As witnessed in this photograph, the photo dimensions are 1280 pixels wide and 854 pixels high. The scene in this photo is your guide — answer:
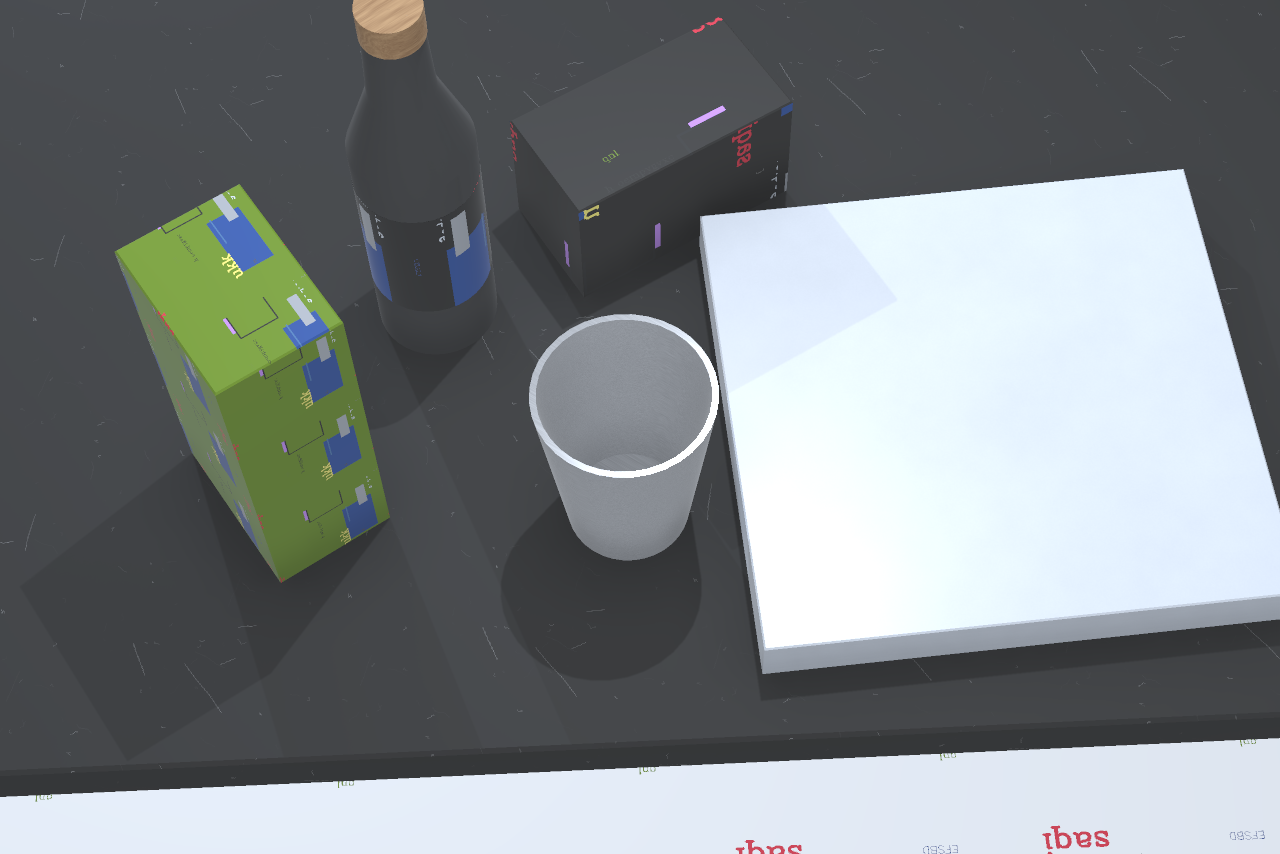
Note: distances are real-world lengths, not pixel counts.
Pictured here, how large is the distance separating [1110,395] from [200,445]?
434 millimetres

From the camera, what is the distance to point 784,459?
41.97 inches

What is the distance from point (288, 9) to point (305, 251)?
0.535 ft

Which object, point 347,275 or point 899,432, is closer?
point 899,432

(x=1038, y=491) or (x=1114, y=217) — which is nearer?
(x=1038, y=491)

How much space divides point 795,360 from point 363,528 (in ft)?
0.73

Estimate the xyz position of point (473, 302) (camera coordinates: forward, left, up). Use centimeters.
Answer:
(110.6, 8.2, 6.1)

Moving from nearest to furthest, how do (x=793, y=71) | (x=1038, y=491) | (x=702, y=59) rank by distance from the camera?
(x=1038, y=491), (x=702, y=59), (x=793, y=71)

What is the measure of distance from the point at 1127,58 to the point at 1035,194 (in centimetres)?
13.0

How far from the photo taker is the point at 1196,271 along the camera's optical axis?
1.12 m

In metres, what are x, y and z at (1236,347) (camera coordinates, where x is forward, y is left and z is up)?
(1.126, -0.299, 0.040)

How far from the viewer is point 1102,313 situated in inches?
43.47

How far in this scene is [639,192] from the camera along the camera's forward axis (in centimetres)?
109.8

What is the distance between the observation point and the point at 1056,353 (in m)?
1.09

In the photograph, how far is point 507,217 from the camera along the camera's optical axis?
117.2 centimetres

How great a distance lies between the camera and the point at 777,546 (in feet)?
3.42

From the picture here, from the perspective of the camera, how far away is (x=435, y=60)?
1.23 metres
